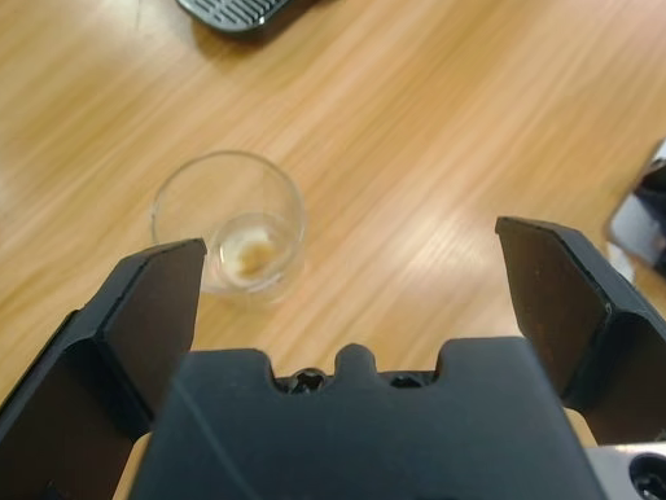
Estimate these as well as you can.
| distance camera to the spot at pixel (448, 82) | 0.306 m |
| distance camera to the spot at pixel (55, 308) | 0.255 m |
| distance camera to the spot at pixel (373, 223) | 0.275 m |
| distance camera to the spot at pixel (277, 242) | 0.269 m |
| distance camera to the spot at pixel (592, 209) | 0.280 m |
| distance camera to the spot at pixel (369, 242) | 0.271 m |
